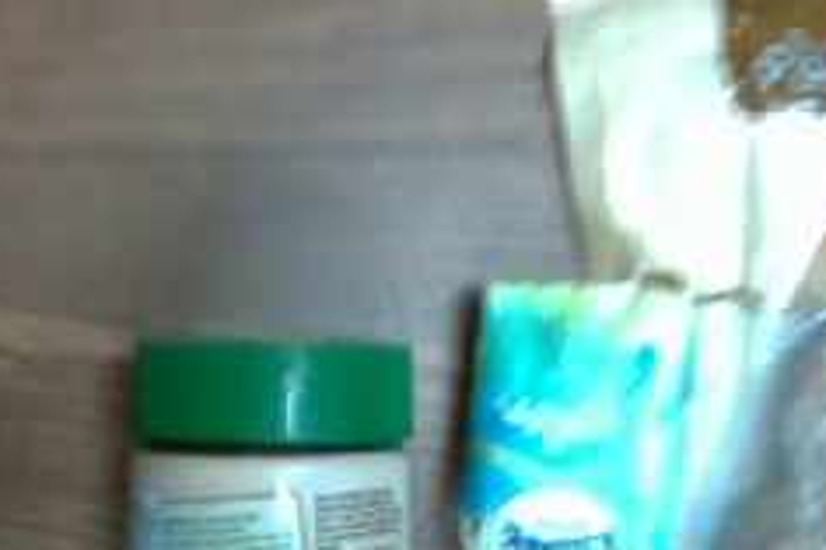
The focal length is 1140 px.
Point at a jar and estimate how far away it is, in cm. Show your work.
Location: (271, 418)
Edge pixels: (134, 532), (407, 532)
Size in the image = 407 - 134 = 273 px
Physical size ≈ 6.1 cm
Distance = focal length · physical size / size in the image = 1140 · 6.1 / 273 = 25.5 cm
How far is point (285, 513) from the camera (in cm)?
24.4
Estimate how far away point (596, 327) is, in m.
0.285
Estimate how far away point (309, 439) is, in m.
0.248
